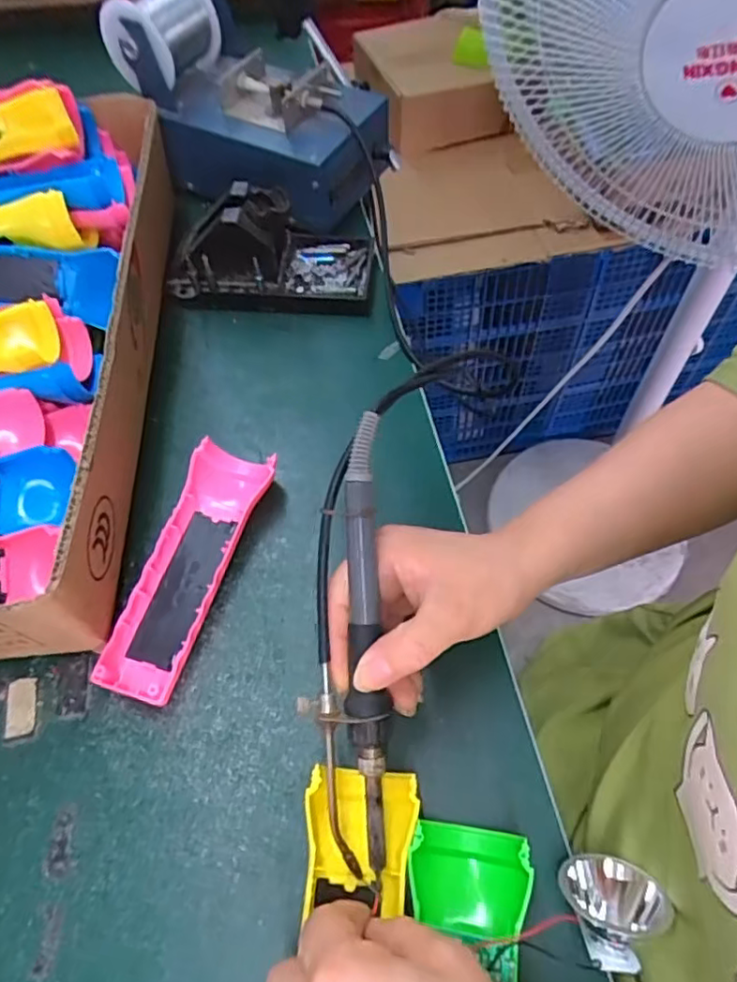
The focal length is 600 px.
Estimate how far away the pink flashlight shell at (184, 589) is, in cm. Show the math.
Edges: (239, 457), (128, 698)
Physical size across the view ≈ 15.6 cm
Size in the image = √((239 − 128)² + (698 − 457)²) = 265 px
Depth = focal length × physical size / size in the image = 600 × 15.6 / 265 = 35.3 cm
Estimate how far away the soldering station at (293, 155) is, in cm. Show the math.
Edges: (161, 109), (380, 173)
Physical size across the view ≈ 19.2 cm
Size in the image = √((380 − 161)² + (173 − 109)²) = 228 px
Depth = focal length × physical size / size in the image = 600 × 19.2 / 228 = 50.5 cm
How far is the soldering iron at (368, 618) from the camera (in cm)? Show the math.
Edges: (374, 410), (371, 867)
Physical size across the view ≈ 20.8 cm
Size in the image = √((374 − 371)² + (867 − 410)²) = 457 px
Depth = focal length × physical size / size in the image = 600 × 20.8 / 457 = 27.3 cm
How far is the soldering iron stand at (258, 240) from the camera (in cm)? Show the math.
Edges: (177, 246), (374, 273)
Physical size across the view ≈ 15.1 cm
Size in the image = √((374 − 177)² + (273 − 246)²) = 199 px
Depth = focal length × physical size / size in the image = 600 × 15.1 / 199 = 45.5 cm
